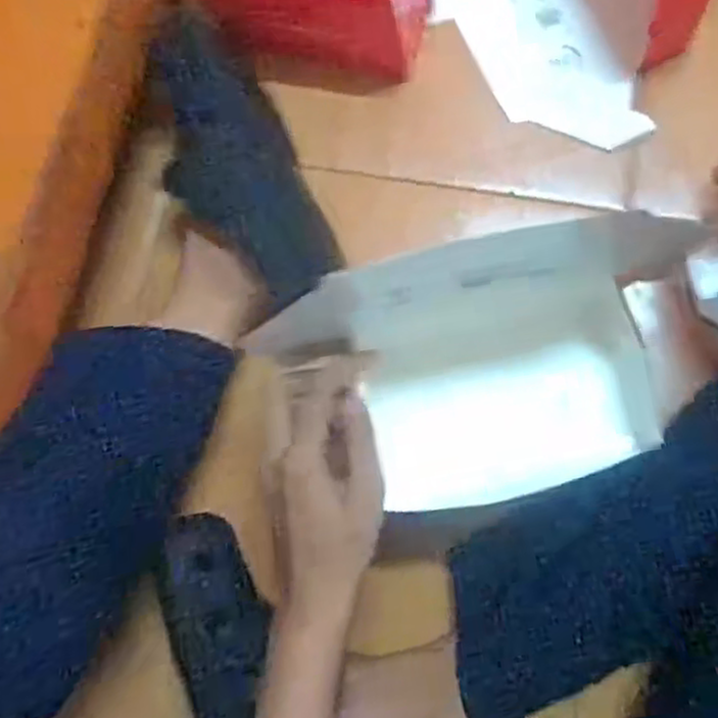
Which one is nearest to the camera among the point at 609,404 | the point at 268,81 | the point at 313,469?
the point at 313,469

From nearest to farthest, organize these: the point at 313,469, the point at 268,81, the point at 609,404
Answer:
the point at 313,469
the point at 609,404
the point at 268,81

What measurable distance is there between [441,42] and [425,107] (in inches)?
2.80

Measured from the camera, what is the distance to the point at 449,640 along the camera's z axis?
56.0 cm

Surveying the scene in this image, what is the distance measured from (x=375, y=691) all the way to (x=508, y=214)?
0.369m

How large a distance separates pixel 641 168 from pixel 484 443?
285 mm

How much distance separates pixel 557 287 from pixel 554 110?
0.645ft

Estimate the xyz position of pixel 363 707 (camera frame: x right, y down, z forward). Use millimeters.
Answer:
(9, 223, 533)

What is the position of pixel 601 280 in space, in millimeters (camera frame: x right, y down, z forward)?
(179, -58, 528)

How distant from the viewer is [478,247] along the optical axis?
552mm

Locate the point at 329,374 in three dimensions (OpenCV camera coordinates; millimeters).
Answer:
(-15, 7, 480)

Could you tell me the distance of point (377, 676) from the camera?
21.40 inches

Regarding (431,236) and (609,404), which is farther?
(431,236)

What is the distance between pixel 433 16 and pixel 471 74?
0.238ft

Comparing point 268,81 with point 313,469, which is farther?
point 268,81

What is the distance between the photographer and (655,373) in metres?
0.610

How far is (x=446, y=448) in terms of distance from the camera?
0.560 metres

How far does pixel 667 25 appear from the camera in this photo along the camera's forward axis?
0.571m

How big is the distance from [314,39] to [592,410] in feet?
1.211

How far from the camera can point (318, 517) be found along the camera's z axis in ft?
1.435

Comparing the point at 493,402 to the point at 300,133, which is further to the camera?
the point at 300,133

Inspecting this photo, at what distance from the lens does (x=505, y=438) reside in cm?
55.7

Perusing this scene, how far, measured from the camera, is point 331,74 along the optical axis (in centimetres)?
61.4
